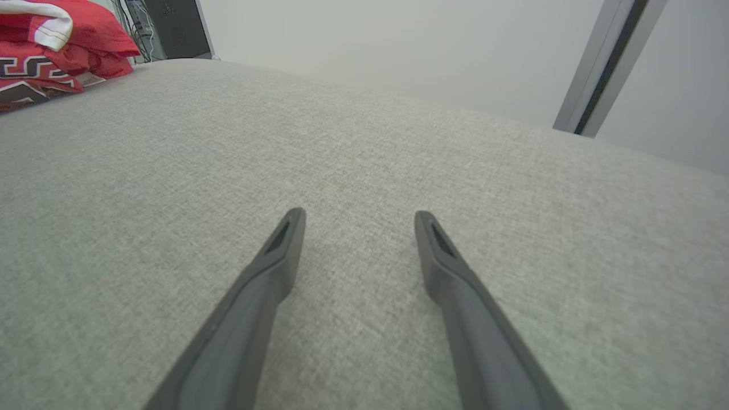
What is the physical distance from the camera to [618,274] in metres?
0.099

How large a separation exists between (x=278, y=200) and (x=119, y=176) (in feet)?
0.320

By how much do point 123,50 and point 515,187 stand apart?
447 millimetres

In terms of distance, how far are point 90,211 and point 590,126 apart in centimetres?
59.3

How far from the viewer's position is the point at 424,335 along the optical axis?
0.084 meters

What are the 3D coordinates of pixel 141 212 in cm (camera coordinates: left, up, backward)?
(10.4, -0.6, -12.8)

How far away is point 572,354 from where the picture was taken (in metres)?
0.079

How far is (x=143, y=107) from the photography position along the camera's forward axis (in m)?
0.235

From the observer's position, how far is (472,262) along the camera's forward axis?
0.104 m

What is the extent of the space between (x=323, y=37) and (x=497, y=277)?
66.7 cm

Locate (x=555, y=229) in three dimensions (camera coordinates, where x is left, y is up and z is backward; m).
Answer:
(-0.083, -0.012, -0.117)

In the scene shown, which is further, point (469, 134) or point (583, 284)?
point (469, 134)

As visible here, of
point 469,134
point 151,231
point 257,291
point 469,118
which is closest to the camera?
point 257,291

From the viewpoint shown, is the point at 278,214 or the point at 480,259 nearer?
the point at 480,259

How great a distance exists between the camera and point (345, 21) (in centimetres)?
56.6

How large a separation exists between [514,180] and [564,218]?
0.031 meters

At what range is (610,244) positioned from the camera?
0.363 feet

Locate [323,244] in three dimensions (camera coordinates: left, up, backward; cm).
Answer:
(1.5, -1.7, -11.2)

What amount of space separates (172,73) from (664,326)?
44.5 cm

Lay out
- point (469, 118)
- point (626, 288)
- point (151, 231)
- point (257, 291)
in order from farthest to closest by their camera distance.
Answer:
1. point (469, 118)
2. point (151, 231)
3. point (626, 288)
4. point (257, 291)

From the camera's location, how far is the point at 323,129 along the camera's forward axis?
0.628 feet

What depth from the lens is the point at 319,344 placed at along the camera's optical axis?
83mm

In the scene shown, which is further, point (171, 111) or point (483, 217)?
point (171, 111)
